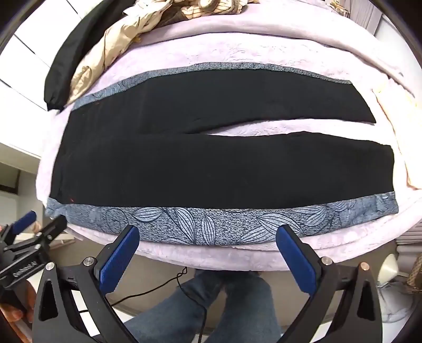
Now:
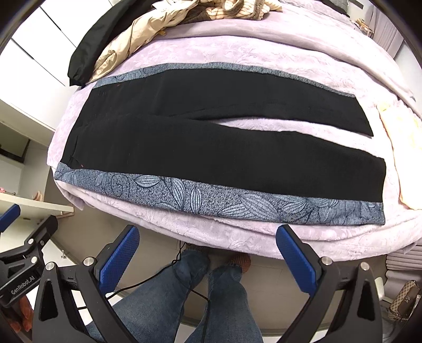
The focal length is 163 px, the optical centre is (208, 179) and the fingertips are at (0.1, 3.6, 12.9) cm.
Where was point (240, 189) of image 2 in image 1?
[256, 210]
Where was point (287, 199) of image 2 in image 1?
[308, 211]
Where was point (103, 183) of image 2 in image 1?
[98, 219]
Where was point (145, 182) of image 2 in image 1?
[145, 216]
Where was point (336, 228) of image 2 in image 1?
[355, 228]
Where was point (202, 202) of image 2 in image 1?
[216, 231]
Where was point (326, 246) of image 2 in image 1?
[347, 248]
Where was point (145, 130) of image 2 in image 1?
[134, 154]
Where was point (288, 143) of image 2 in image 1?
[298, 146]
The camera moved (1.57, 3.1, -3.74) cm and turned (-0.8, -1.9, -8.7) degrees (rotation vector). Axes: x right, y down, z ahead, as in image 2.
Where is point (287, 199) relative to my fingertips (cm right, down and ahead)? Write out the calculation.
In image 1: (308, 211)
Lens distortion: too large to triangulate
Estimated depth ≈ 21.9 cm
Right of the camera ≈ 11.6 cm
Down from the camera ≈ 3.0 cm
From the fingertips = (right, down, depth) − fingertips = (11.6, 3.0, 21.9) − (0.1, 3.6, 12.9) = (11.5, -0.6, 9.0) cm
Would the fingertips close on that exact spot? no
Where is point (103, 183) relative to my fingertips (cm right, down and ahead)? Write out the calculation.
In image 1: (98, 219)
Lens distortion: too large to triangulate
Estimated depth ≈ 27.9 cm
Right of the camera ≈ -21.2 cm
Down from the camera ≈ 0.7 cm
From the fingertips = (right, down, depth) − fingertips = (-21.2, 0.7, 27.9) − (0.1, 3.6, 12.9) = (-21.3, -2.9, 15.0) cm
Would the fingertips close on that exact spot? no
